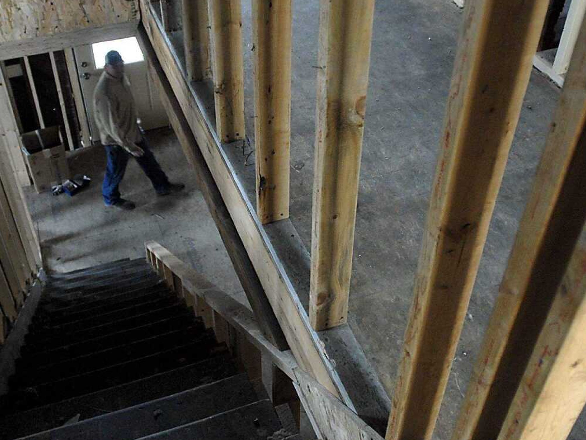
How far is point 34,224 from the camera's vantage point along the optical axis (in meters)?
6.98

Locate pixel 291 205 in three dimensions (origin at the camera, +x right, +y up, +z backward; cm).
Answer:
(-1, 6, -250)

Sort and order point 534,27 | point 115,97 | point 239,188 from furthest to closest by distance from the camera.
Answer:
1. point 115,97
2. point 239,188
3. point 534,27

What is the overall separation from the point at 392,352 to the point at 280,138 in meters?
0.76

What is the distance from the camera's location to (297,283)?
219 centimetres

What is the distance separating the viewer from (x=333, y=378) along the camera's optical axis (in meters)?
1.92

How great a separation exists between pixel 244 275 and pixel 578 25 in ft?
6.02

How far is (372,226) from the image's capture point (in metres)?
2.39

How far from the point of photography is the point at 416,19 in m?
3.63

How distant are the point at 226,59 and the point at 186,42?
2.44ft

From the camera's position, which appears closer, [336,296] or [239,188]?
[336,296]

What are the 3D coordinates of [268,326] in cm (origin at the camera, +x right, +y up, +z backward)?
(-10, -45, -269)

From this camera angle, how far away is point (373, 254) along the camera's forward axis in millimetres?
2286

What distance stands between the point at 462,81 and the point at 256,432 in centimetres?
212

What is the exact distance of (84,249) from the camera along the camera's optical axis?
6.67 metres

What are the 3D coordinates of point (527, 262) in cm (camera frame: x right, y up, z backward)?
(33, -6, -91)

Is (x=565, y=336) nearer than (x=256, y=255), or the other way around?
(x=565, y=336)

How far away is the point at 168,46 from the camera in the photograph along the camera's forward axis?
11.7 ft

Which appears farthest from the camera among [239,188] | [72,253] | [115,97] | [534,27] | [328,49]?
[72,253]

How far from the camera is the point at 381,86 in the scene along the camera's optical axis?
3.10 meters

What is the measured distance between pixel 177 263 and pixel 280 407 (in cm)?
219

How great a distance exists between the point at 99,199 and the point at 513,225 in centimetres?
580

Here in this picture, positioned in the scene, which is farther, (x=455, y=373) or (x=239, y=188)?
(x=239, y=188)
